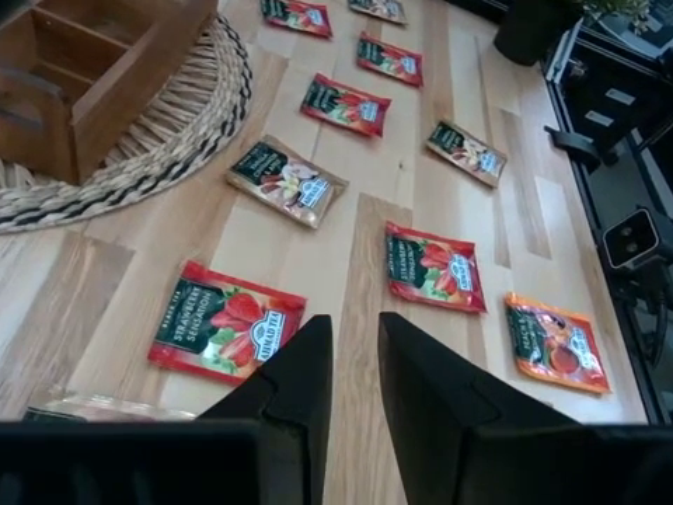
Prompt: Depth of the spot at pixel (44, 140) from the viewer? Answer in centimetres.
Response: 24.7 centimetres

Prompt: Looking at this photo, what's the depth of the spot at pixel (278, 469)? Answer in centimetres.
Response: 4.0 centimetres

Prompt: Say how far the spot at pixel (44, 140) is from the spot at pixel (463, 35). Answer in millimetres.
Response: 540 millimetres

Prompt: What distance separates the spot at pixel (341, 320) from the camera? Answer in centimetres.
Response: 28.6 centimetres

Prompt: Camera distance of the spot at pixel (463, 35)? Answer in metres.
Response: 0.609 metres

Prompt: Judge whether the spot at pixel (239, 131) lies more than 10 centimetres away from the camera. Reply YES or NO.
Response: YES

